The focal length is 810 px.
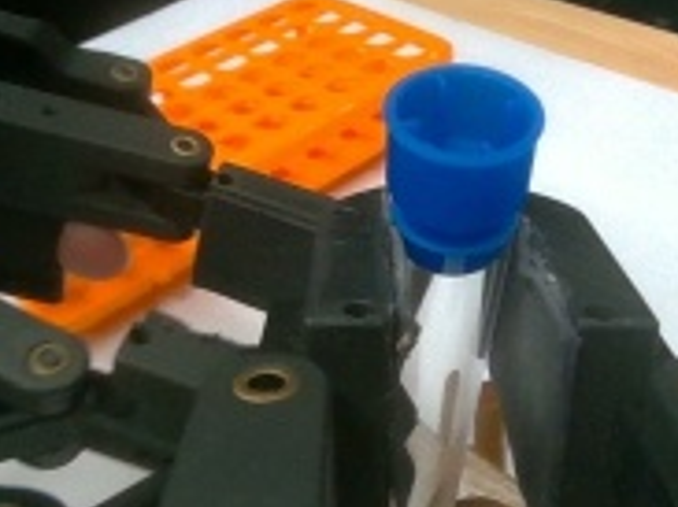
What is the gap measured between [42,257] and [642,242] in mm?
262

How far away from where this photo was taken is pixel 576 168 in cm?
39.6

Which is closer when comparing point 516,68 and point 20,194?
point 20,194

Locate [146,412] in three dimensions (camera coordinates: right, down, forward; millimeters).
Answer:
(-27, 22, 115)

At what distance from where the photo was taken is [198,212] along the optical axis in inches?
5.99

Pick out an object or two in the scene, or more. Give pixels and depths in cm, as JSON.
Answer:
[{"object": "blue cap", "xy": [464, 168], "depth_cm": 6.7}]

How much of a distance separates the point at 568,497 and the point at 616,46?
49.6cm

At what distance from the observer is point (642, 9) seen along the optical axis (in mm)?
1587

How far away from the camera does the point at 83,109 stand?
0.14m

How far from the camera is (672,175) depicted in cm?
38.1

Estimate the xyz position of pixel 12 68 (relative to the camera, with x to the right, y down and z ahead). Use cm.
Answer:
(-6.1, -3.5, 15.2)

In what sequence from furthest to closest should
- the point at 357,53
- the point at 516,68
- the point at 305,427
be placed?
the point at 516,68 > the point at 357,53 > the point at 305,427

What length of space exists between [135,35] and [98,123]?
18.56 inches

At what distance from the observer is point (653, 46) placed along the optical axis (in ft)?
1.68

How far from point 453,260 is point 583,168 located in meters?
0.34

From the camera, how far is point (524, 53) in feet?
1.61

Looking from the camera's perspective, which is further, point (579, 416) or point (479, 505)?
point (479, 505)

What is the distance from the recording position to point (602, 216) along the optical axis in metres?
0.37
